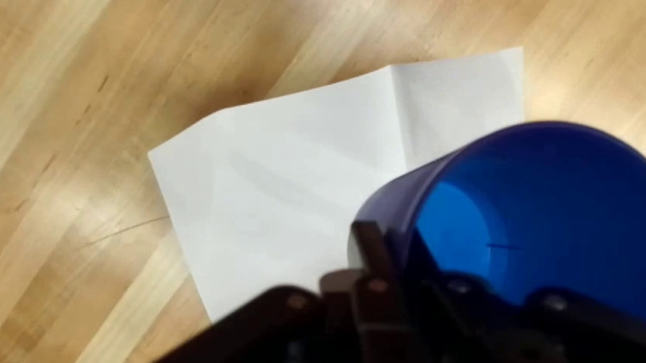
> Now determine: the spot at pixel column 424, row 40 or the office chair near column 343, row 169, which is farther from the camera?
not in the image
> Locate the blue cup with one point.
column 593, row 222
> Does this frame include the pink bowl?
no
